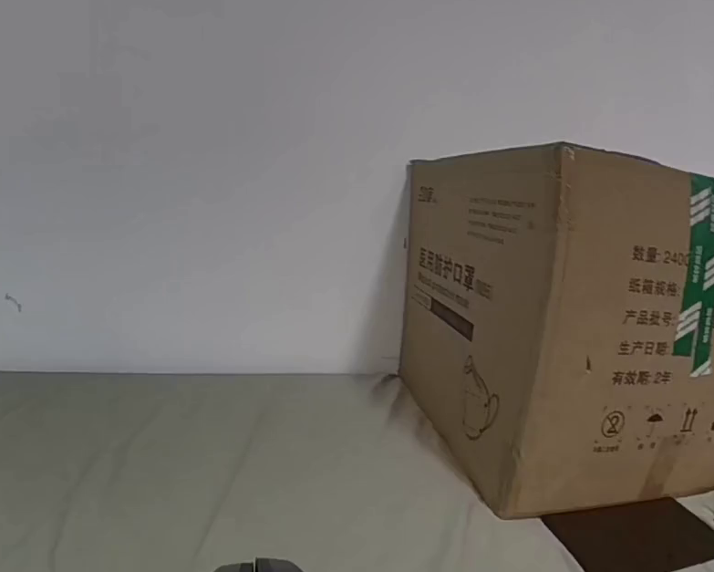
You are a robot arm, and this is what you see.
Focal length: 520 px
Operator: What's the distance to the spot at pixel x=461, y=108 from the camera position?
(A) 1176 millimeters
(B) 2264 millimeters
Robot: (A) 1176 millimeters
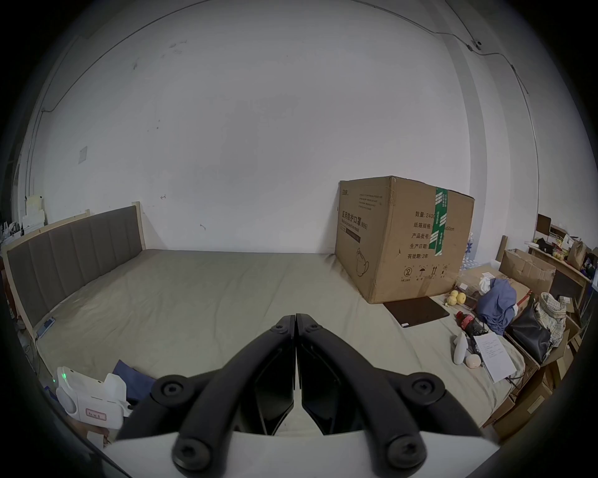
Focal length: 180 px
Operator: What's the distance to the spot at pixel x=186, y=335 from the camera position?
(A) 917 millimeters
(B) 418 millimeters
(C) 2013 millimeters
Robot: (B) 418 millimeters
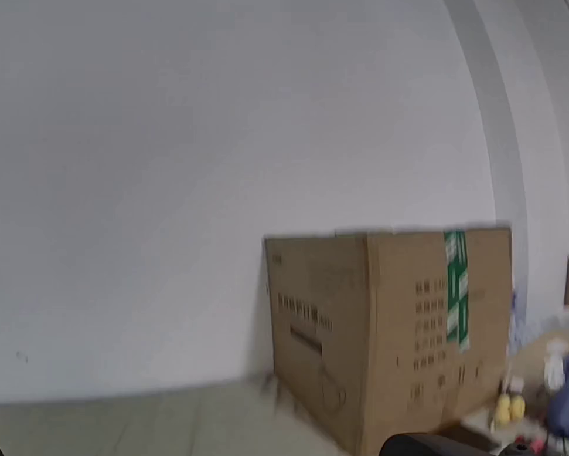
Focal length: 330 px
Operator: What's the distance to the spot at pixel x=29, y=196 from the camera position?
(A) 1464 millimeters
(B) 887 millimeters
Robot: (B) 887 millimeters
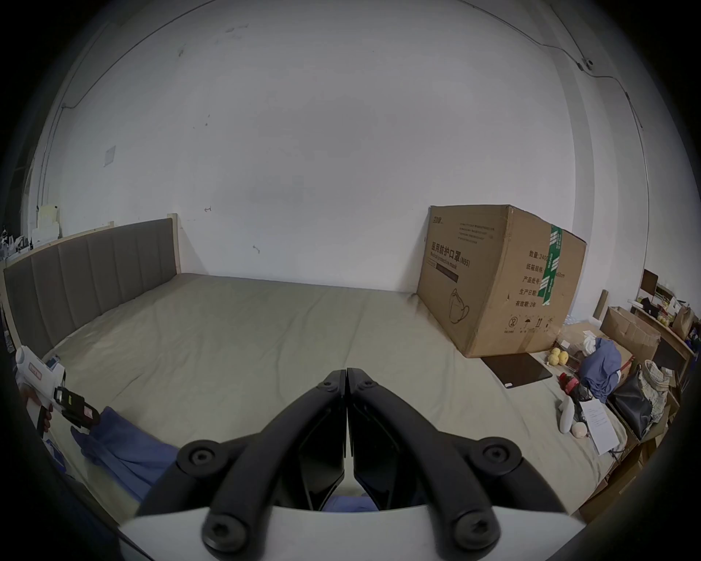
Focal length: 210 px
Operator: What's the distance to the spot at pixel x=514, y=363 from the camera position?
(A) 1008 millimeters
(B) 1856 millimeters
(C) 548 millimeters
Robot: (C) 548 millimeters
